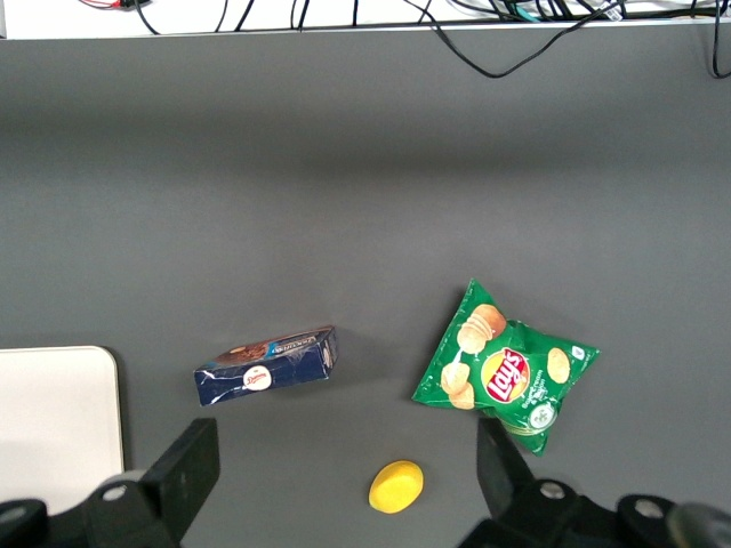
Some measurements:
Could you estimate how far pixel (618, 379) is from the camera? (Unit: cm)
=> 63.8
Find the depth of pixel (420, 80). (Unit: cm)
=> 61.6
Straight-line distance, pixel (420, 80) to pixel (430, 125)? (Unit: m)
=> 0.061
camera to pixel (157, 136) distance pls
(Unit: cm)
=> 61.7
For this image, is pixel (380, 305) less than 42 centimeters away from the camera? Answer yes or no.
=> No.
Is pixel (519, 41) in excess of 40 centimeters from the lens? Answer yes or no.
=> Yes.
